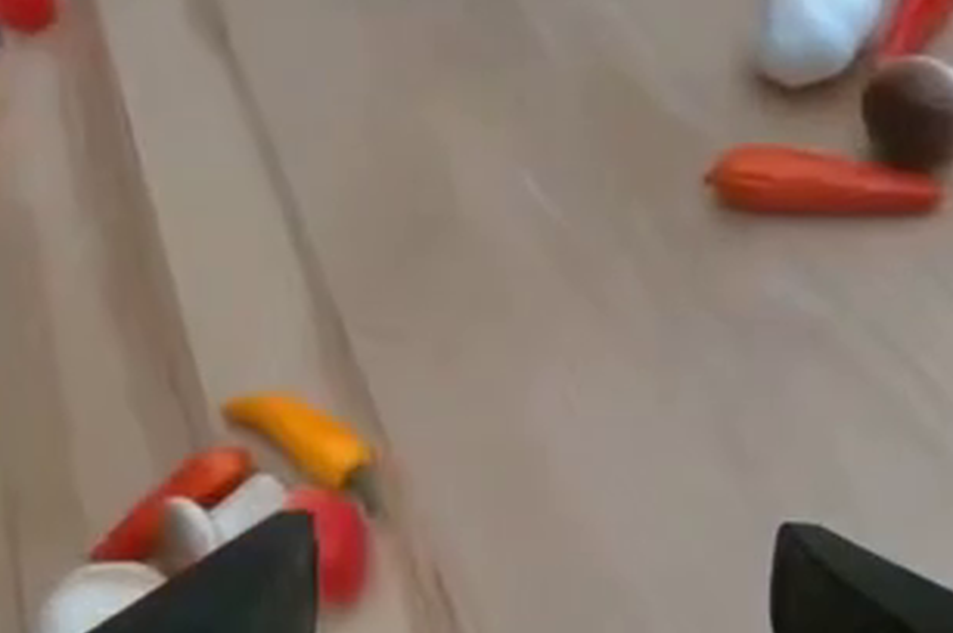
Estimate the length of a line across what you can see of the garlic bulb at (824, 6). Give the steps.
True span ≈ 2.9 cm
Edges: (765, 6), (880, 6)
Span in the image = 880 - 765 = 115 px
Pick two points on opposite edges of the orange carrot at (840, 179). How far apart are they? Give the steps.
True span ≈ 5.5 cm
Edges: (709, 179), (935, 179)
Span in the image = 935 - 709 = 226 px
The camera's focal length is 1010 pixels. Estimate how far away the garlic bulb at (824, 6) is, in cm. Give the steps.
Depth = focal length * true span / span in the image = 1010 * 2.9 / 115 = 25.5 cm
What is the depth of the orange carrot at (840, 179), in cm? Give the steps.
Depth = focal length * true span / span in the image = 1010 * 5.5 / 226 = 24.6 cm
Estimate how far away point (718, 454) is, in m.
0.24
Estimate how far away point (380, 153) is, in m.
0.32
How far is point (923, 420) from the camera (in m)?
0.23
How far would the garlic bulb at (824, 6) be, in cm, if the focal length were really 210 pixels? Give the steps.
Depth = focal length * true span / span in the image = 210 * 2.9 / 115 = 5.3 cm
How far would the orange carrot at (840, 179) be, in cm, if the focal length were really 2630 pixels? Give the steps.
Depth = focal length * true span / span in the image = 2630 * 5.5 / 226 = 64.0 cm
